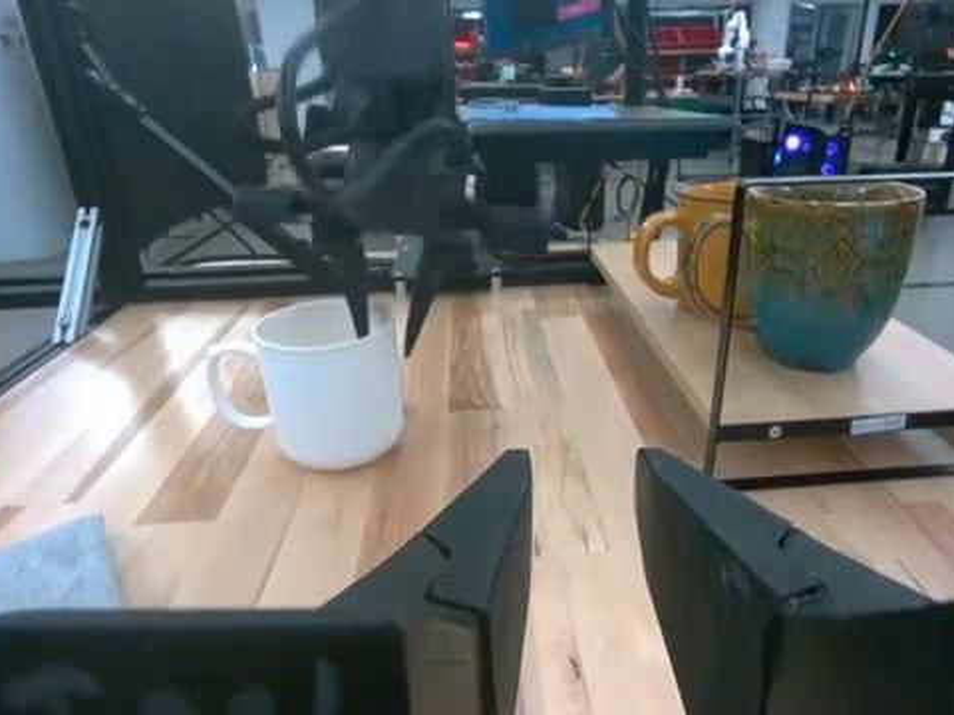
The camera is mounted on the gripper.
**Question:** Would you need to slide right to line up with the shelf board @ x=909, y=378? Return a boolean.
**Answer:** true

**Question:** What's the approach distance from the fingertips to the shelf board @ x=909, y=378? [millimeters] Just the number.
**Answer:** 294

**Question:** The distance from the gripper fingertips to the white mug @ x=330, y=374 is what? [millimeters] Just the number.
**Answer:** 289

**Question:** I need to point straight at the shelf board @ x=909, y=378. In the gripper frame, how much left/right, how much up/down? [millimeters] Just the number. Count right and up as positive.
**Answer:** [+243, -102]

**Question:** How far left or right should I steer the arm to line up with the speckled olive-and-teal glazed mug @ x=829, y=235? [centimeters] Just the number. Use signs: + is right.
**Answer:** +17.0

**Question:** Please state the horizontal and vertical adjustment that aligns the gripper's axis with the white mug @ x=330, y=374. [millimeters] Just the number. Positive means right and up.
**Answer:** [-120, -82]

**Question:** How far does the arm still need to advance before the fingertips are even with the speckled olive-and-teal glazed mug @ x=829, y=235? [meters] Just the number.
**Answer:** 0.283

